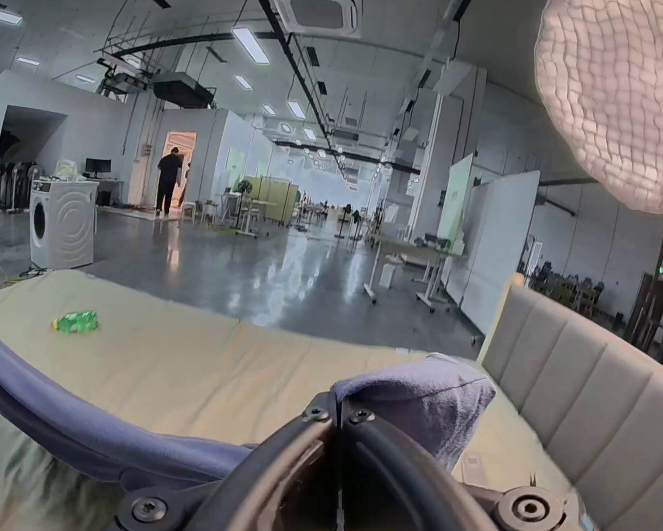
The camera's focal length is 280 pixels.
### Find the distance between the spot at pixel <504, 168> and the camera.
640.6 cm

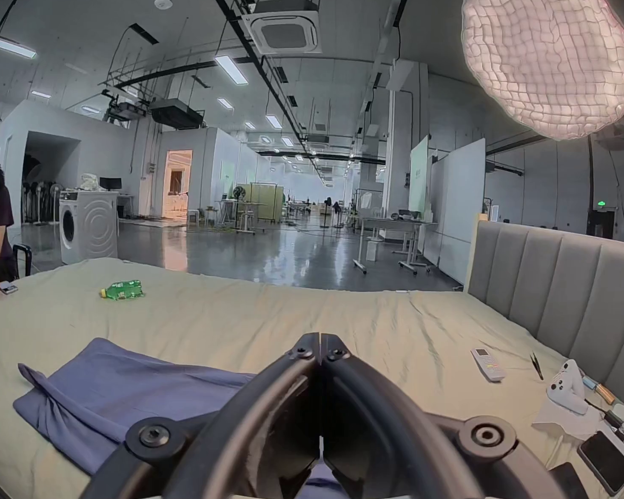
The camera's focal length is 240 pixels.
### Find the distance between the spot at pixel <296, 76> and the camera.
599.8 cm

